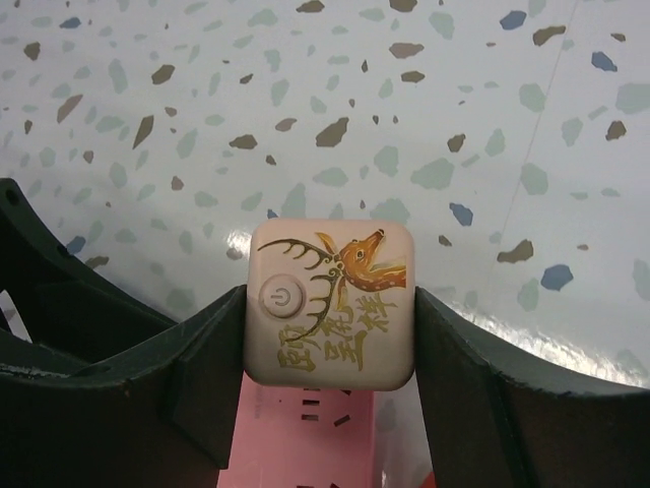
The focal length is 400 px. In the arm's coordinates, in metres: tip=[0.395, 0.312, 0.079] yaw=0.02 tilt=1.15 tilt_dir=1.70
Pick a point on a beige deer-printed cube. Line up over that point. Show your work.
Beige deer-printed cube: pixel (332, 282)
Spot straight below the gripper: (329, 298)
Offset right in the picture ~ 0.006 m
Offset up in the picture ~ 0.002 m
Picture right, in the arm's axes = (cos(yaw), sin(yaw)) = (cos(0.02), sin(0.02)) = (1.000, 0.020)
Picture up, in the arm's axes = (-sin(yaw), cos(yaw)) = (-0.020, 1.000)
Move = offset right * picture right + offset up * picture up = 0.006 * (1.000, 0.020) + 0.002 * (-0.020, 1.000) = (0.006, 0.002) m
Target = tip + move = (0.395, 0.312) + (0.006, 0.002) = (0.401, 0.314) m
Length of the move = sqrt(0.006**2 + 0.002**2) = 0.006 m
Lined up already (within 0.02 m)? 0.006 < 0.02, so yes
